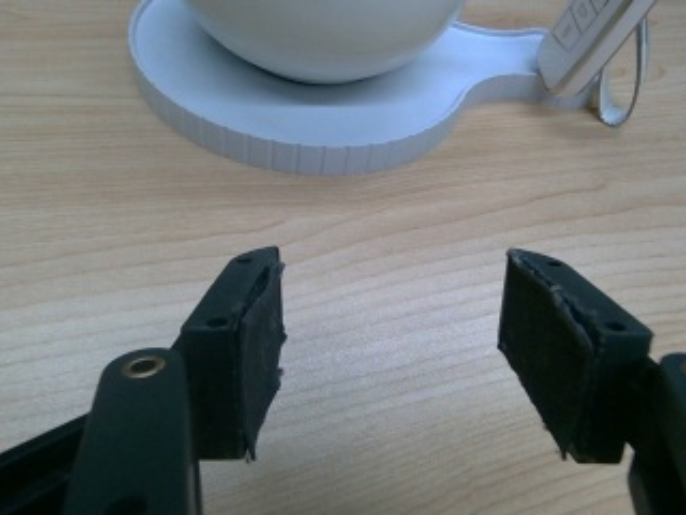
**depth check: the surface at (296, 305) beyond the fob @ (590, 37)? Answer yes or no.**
no

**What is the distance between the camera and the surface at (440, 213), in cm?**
19.6 cm

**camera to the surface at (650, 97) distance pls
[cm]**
28.3 cm

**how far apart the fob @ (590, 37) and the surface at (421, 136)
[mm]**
91 mm

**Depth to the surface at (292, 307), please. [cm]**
15.9 cm

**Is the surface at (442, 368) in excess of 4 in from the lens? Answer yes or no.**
yes

